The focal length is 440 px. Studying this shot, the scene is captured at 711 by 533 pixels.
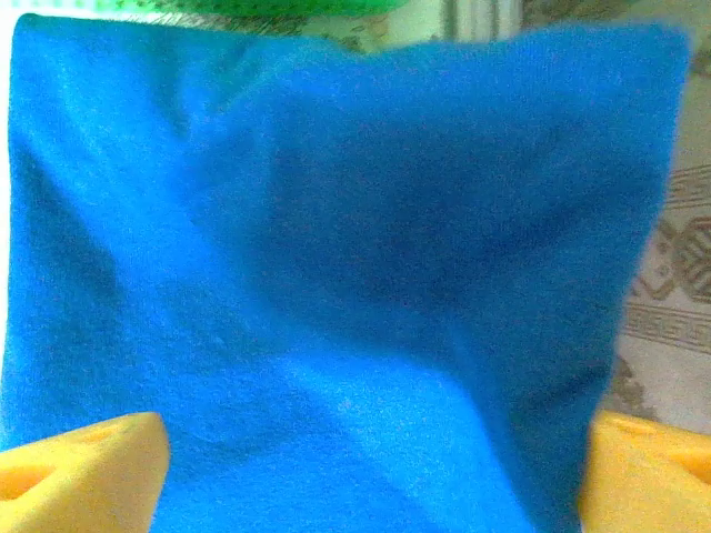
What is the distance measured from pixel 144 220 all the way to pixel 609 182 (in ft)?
0.49

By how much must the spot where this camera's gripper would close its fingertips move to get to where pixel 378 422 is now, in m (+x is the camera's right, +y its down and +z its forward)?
(0.005, 0.013, 0.041)

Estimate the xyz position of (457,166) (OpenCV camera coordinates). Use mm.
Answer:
(31, -31, 135)

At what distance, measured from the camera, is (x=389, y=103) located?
131mm

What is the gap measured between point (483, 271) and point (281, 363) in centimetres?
7.1

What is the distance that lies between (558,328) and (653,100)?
0.280ft

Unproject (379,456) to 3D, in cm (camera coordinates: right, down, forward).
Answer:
(0.6, 5.9, 13.3)

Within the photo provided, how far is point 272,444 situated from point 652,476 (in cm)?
10.2

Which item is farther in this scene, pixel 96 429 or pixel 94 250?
pixel 94 250

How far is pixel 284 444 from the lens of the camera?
0.14 m

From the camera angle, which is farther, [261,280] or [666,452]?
[261,280]

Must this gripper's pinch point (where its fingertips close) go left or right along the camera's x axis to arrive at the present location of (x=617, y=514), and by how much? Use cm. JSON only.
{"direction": "right", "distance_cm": 4.4}

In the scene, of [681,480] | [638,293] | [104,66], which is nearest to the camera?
[681,480]

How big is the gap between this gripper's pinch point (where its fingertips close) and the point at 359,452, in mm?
47

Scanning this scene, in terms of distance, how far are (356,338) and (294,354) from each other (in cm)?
2.0

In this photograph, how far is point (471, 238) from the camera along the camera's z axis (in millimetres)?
140

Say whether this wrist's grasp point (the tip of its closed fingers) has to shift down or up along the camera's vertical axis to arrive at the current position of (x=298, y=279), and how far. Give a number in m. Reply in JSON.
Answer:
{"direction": "up", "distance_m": 0.031}

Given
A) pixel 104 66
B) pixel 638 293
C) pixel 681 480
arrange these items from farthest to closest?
pixel 638 293, pixel 104 66, pixel 681 480

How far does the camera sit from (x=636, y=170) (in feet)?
0.45

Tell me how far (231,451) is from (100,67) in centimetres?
12.4

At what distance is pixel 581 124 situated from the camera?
0.453ft

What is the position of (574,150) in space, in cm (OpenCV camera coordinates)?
(6.9, -3.7, 13.7)

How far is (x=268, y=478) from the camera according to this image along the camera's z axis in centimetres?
13.3

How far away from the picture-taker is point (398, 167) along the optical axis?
134 millimetres

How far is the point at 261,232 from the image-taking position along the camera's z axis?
138 millimetres

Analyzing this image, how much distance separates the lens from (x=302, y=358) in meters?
0.14
